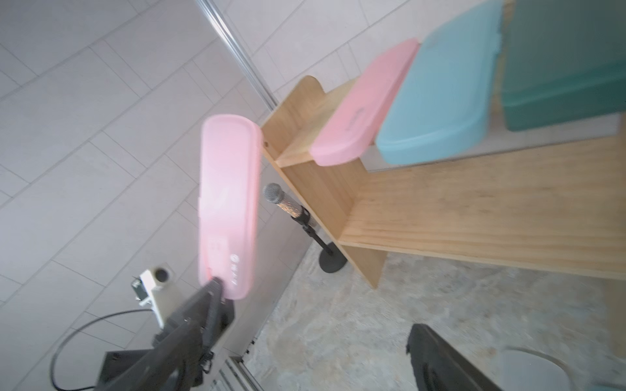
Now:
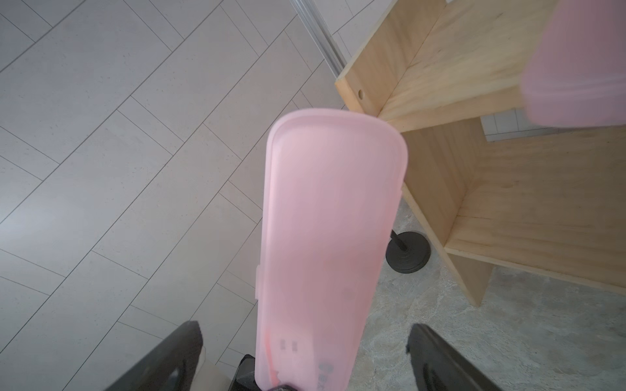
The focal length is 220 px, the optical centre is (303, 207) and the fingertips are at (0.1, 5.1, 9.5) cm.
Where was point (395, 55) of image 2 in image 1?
[289, 122]
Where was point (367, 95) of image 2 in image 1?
[271, 144]
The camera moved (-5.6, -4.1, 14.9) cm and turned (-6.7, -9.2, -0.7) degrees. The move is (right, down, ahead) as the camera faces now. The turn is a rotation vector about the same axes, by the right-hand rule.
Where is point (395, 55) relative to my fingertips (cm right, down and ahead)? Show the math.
Same point in image 1: (289, 122)
Lens distortion: small
Corrected for the turn = (289, 122) rotated by (6.7, 9.2, 0.7) degrees = (326, 91)
Disparity in x = 326 - 395 = -69 px
Pixels from centre = 326 - 303 = 23 px
Depth = (focal length * move right - pixels from centre * move ahead) / disparity = (220 * (-5.6) - 23 * 14.9) / (-69) = (-1232 - 342.7) / (-69) = -1574.7 / (-69) = 22.8 cm
Right of the camera ≈ 9.6 cm
Down from the camera ≈ -14.7 cm
From the fingertips = (right, down, depth) - fingertips = (9.6, -14.7, 22.8) - (0.1, 5.1, 9.5) = (9.5, -19.8, 13.3) cm
Would the fingertips close on that exact spot? no
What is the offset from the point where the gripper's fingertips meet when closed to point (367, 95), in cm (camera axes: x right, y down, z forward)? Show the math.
Same point in image 1: (271, 144)
Lens distortion: small
Corrected for the turn = (271, 144) rotated by (6.7, 9.2, 0.7) degrees = (307, 116)
Disparity in x = 307 - 367 = -60 px
Pixels from centre = 307 - 303 = 4 px
Depth = (focal length * move right - pixels from centre * move ahead) / disparity = (220 * (-5.6) - 4 * 14.9) / (-60) = (-1232 - 59.6) / (-60) = -1291.6 / (-60) = 21.5 cm
Right of the camera ≈ 6.4 cm
Down from the camera ≈ -10.2 cm
From the fingertips = (right, down, depth) - fingertips = (6.4, -10.2, 21.5) - (0.1, 5.1, 9.5) = (6.3, -15.3, 12.0) cm
Would the fingertips close on that exact spot? no
